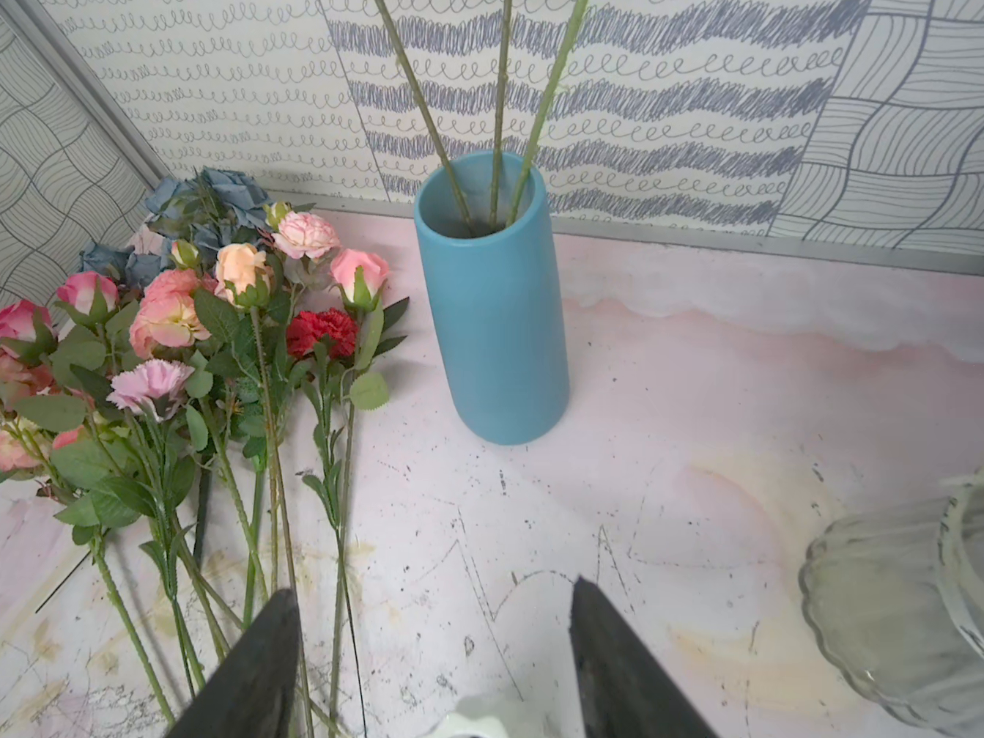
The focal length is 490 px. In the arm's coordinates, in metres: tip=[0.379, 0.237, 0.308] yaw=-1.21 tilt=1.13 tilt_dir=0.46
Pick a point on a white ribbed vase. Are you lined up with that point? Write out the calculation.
White ribbed vase: at (483, 729)
Going straight down, the gripper lands at: (523, 703)
Offset right in the picture: about -0.004 m
Offset up in the picture: about -0.016 m
Picture right, in the arm's axes = (cos(yaw), sin(yaw)) = (cos(-1.21), sin(-1.21)) = (0.353, -0.936)
Picture up, in the arm's axes = (-sin(yaw), cos(yaw)) = (0.936, 0.353)
Move = offset right * picture right + offset up * picture up = -0.004 * (0.353, -0.936) + (-0.016) * (0.936, 0.353) = (-0.016, -0.002) m
Target = tip + move = (0.379, 0.237) + (-0.016, -0.002) = (0.363, 0.235) m
Distance to move = sqrt((-0.016)^2 + (-0.002)^2) = 0.016 m
Lined up (within 0.02 m)? 0.016 < 0.02, so yes
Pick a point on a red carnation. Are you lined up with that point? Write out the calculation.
Red carnation: at (322, 332)
Going straight down, the gripper lands at: (523, 703)
Offset right in the picture: about -0.146 m
Offset up in the picture: about 0.255 m
Picture right, in the arm's axes = (cos(yaw), sin(yaw)) = (cos(-1.21), sin(-1.21)) = (0.353, -0.936)
Picture up, in the arm's axes = (-sin(yaw), cos(yaw)) = (0.936, 0.353)
Move = offset right * picture right + offset up * picture up = -0.146 * (0.353, -0.936) + 0.255 * (0.936, 0.353) = (0.187, 0.227) m
Target = tip + move = (0.379, 0.237) + (0.187, 0.227) = (0.566, 0.464) m
Distance to move = sqrt(0.187^2 + 0.227^2) = 0.294 m
Lined up (within 0.02 m)? 0.294 >= 0.02, so no
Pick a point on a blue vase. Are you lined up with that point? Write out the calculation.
Blue vase: at (491, 314)
Going straight down, the gripper lands at: (523, 703)
Offset right in the picture: about 0.012 m (measured parallel to the ground, though from here the point appears left of the landing spot)
Offset up in the picture: about 0.159 m
Picture right, in the arm's axes = (cos(yaw), sin(yaw)) = (cos(-1.21), sin(-1.21)) = (0.353, -0.936)
Picture up, in the arm's axes = (-sin(yaw), cos(yaw)) = (0.936, 0.353)
Move = offset right * picture right + offset up * picture up = 0.012 * (0.353, -0.936) + 0.159 * (0.936, 0.353) = (0.153, 0.045) m
Target = tip + move = (0.379, 0.237) + (0.153, 0.045) = (0.532, 0.282) m
Distance to move = sqrt(0.153^2 + 0.045^2) = 0.159 m
Lined up (within 0.02 m)? 0.159 >= 0.02, so no
